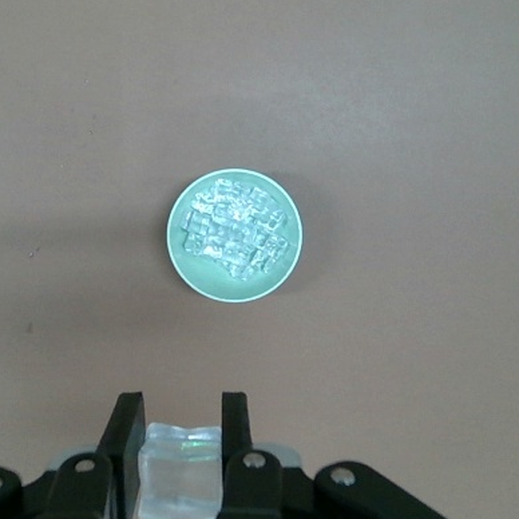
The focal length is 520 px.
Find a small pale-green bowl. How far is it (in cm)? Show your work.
Position in the image: (202, 273)
Edge pixels: (167, 235), (301, 235)
Apparent size = 301 - 167 = 134 px
Physical size: about 13.7 cm
Distance = focal length * physical size / apparent size = 520 * 13.7 / 134 = 53.2 cm
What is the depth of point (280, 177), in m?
0.56
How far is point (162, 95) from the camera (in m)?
0.55
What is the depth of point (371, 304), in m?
0.57
